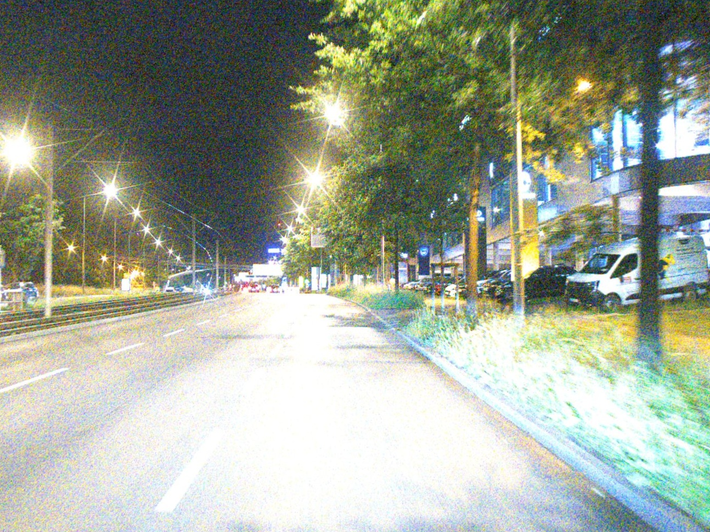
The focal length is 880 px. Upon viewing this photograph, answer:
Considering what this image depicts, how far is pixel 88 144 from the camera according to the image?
35.3m

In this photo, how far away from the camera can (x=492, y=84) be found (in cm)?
1924

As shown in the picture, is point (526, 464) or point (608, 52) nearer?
point (526, 464)

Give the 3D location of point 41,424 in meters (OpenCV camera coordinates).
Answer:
(-3.23, 1.56, 9.02)

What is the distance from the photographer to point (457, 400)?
11.3 m

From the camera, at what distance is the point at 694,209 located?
50501 mm

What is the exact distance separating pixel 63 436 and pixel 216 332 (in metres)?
16.2

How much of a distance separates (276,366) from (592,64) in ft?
22.9

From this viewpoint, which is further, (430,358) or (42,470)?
(430,358)

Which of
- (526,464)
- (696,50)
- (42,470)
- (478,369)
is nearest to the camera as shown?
(42,470)

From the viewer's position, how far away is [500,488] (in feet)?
21.3

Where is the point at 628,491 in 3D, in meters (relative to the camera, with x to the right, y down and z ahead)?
(1.95, 1.53, 6.28)

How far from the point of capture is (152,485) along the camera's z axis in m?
6.44

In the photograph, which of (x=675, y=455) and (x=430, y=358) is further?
(x=430, y=358)

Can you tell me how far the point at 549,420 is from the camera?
8951 mm

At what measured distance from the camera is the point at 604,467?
685cm

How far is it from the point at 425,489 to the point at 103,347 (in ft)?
43.7

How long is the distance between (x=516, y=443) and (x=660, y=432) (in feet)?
6.86

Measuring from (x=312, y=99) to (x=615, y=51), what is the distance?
1285 cm

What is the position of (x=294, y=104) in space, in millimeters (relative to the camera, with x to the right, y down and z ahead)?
(-1597, -4032, 23121)

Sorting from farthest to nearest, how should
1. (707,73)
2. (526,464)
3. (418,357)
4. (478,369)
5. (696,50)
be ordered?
(418,357) → (478,369) → (707,73) → (696,50) → (526,464)

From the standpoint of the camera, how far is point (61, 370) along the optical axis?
14.1 m

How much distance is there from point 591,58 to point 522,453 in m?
6.27
